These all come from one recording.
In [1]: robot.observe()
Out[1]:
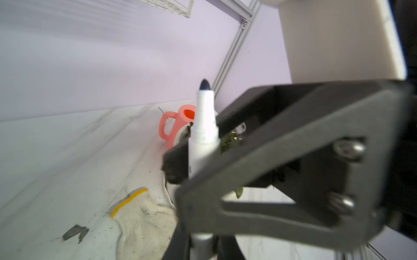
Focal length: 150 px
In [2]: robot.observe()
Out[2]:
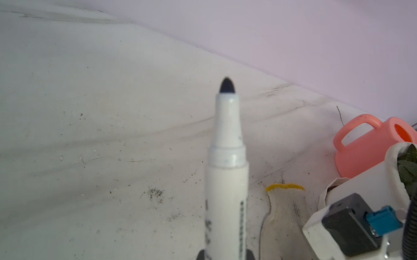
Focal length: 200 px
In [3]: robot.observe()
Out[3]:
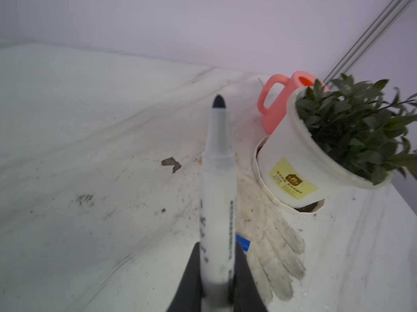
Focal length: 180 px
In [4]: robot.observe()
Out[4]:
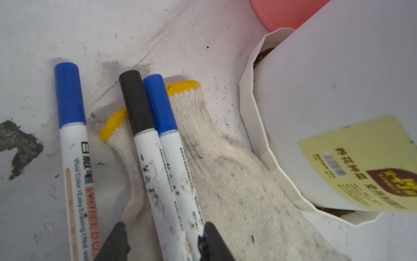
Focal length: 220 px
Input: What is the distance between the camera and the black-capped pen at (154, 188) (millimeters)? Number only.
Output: 113
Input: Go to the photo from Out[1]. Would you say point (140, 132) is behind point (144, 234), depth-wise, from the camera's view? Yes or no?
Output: yes
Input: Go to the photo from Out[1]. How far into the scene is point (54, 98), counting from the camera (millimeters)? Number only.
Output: 335
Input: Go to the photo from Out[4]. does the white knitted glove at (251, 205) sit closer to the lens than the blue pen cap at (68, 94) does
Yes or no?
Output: no
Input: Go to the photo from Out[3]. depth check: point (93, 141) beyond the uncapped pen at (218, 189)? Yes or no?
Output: yes
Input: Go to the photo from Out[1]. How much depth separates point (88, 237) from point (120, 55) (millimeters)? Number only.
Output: 132
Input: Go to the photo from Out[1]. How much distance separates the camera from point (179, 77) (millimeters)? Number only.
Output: 560
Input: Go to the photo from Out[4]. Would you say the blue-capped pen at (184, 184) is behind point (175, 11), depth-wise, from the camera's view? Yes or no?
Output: no
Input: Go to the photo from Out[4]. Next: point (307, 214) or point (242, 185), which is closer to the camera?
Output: point (242, 185)
